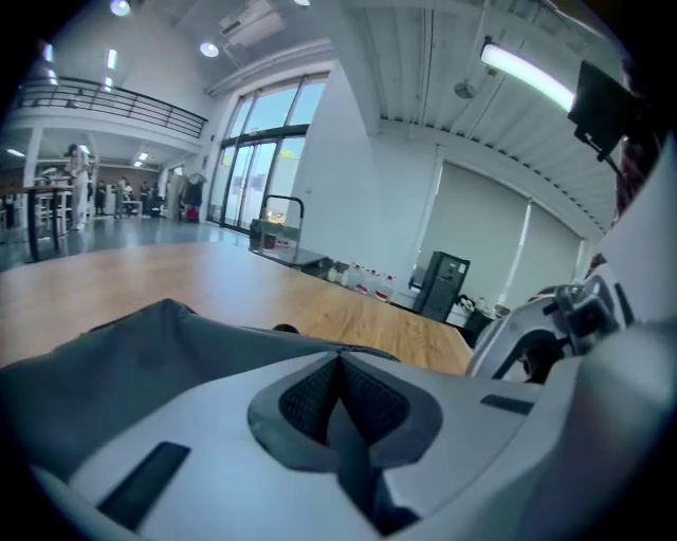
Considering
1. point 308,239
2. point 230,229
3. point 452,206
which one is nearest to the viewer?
point 452,206

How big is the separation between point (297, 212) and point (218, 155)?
4239mm

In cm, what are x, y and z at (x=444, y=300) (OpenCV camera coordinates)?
(132.4, 31.4, 172.8)

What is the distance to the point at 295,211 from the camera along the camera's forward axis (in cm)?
298.0

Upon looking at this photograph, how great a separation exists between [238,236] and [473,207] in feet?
16.461

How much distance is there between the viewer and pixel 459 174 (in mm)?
1982

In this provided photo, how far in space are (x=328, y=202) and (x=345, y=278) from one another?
56.52 inches

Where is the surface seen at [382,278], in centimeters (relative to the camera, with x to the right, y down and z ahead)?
(69.3, 5.0, 238.3)

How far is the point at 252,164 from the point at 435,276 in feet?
16.297

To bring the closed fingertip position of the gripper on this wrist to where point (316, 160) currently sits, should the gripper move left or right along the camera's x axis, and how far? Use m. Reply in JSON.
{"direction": "left", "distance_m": 0.399}

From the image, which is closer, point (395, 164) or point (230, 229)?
point (395, 164)

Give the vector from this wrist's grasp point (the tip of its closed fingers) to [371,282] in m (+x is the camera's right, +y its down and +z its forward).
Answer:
(0.520, 0.062, 2.278)

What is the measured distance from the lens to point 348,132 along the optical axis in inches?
92.50

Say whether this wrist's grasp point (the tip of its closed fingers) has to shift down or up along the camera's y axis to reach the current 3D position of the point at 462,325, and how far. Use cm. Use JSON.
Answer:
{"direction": "down", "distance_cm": 85.4}

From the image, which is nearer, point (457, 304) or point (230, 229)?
point (457, 304)

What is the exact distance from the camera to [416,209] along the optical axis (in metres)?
2.266

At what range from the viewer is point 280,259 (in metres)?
1.762

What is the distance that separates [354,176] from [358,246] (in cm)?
123.8

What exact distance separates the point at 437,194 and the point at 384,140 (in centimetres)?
130.8

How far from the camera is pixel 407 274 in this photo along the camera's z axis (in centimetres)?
247.1

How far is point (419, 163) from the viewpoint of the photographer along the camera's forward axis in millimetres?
2096

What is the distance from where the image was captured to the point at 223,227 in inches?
162.59

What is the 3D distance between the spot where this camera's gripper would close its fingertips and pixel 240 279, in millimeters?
377

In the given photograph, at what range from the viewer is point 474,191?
6.402 feet

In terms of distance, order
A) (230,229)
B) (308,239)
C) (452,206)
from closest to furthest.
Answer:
1. (452,206)
2. (308,239)
3. (230,229)

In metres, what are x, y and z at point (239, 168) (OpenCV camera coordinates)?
(-2.833, -3.108, 3.675)
